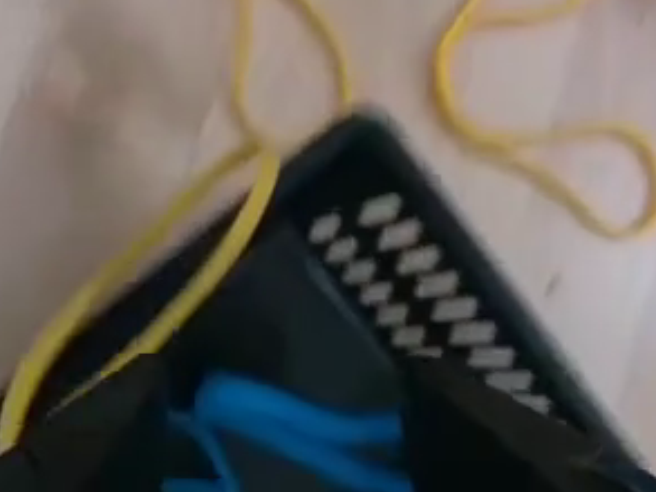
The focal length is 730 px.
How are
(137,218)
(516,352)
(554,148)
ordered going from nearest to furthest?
(516,352), (137,218), (554,148)

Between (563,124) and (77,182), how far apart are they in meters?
0.140

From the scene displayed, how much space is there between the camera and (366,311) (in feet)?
0.608

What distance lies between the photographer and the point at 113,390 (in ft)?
0.284

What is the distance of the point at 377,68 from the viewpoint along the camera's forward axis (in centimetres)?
20.3

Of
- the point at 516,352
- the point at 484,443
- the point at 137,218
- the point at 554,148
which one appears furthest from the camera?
the point at 554,148

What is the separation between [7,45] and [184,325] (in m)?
0.081

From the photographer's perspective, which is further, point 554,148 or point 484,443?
point 554,148

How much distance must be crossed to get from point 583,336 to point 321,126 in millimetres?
100

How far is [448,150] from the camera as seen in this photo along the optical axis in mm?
210

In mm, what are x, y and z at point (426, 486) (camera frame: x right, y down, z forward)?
(13, 32, 97)

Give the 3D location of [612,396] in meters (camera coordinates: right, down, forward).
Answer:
(0.083, 0.045, 0.228)

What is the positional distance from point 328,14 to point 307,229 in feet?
0.198

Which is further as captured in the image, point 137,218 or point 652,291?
point 652,291

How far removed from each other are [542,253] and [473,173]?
0.104 ft

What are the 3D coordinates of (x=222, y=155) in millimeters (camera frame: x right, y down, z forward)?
(-28, -23, 187)

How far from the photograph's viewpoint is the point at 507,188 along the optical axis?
217mm

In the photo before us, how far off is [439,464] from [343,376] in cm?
9.9

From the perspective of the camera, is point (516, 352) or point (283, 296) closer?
point (516, 352)

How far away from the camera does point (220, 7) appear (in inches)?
7.38

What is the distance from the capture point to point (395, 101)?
0.672 feet

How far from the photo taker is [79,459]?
67 mm

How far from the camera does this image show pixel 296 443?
18.0 cm
